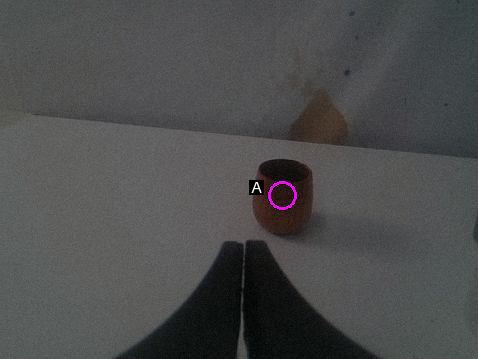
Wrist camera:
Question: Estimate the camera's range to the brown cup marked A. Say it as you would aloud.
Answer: Forty-two centimetres.

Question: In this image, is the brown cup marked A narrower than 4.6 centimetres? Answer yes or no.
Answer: No.

